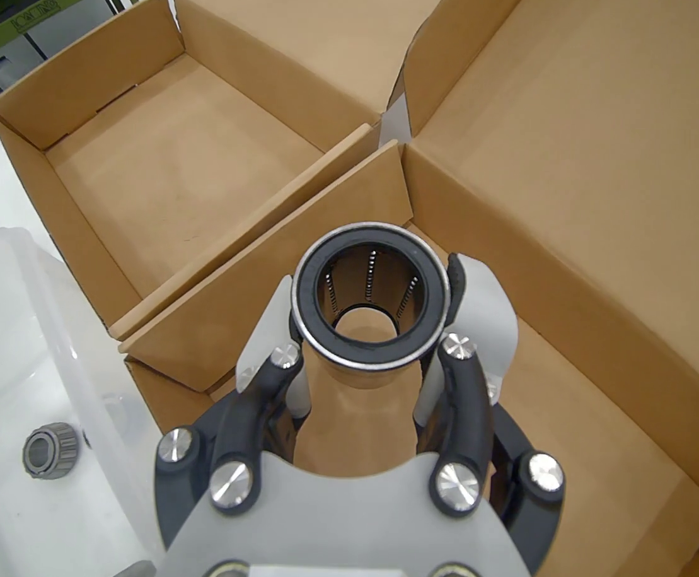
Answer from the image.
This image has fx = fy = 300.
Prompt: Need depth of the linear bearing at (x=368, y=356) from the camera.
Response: 9.1 centimetres

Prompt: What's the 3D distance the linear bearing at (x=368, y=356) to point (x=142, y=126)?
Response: 36.4 centimetres

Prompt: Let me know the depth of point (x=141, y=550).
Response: 18.9 centimetres

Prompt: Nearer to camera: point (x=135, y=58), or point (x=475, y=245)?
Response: point (x=475, y=245)

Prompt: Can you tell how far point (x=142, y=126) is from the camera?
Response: 30.5 centimetres

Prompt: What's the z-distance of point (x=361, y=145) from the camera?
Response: 19.6 centimetres

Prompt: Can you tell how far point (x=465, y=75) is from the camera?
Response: 16.0 centimetres

